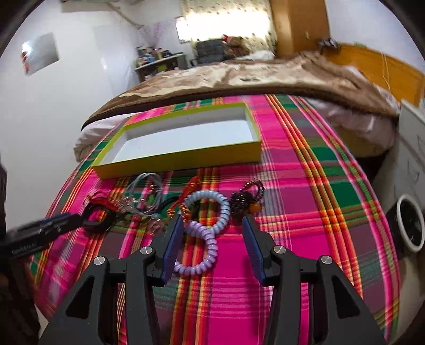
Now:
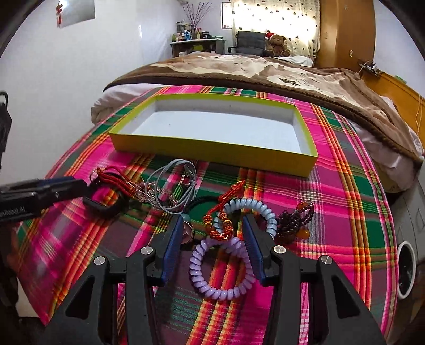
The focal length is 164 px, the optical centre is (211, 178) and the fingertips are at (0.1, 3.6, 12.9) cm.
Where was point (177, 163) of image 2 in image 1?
[143, 176]
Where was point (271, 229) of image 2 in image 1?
[224, 209]
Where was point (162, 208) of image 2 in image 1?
[140, 214]
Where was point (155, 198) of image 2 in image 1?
[134, 207]
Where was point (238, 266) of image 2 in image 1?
[203, 246]
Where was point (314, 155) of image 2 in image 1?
[258, 141]
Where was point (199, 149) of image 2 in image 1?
[165, 161]
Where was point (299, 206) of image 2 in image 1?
[245, 185]
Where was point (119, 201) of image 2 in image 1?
[108, 216]
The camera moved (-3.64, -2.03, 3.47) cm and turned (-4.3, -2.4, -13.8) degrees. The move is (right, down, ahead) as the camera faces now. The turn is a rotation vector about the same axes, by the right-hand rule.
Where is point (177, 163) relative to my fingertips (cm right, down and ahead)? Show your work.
Same point in image 1: (143, 176)
Lens distortion: too large to triangulate
Depth ≈ 15.1 cm
Right of the camera = (x − centre x) × depth ÷ focal length = (177 − 211) × 15.1 ÷ 164 = -3.1 cm
Down from the camera = (y − centre y) × depth ÷ focal length = (163 − 178) × 15.1 ÷ 164 = -1.4 cm
From the fingertips = (right, down, depth) − fingertips = (-3.1, -1.4, 15.1) − (0.1, 3.6, 12.9) = (-3.2, -5.0, 2.2) cm
Between the fingers? no
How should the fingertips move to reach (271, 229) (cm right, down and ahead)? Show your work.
Same point in image 1: (224, 209)
Lens distortion: too large to triangulate
Depth ≈ 12.5 cm
Right of the camera ≈ 5.0 cm
Down from the camera ≈ 4.2 cm
From the fingertips = (right, down, depth) − fingertips = (5.0, 4.2, 12.5) − (0.1, 3.6, 12.9) = (4.9, 0.6, -0.4) cm
Between the fingers? maybe
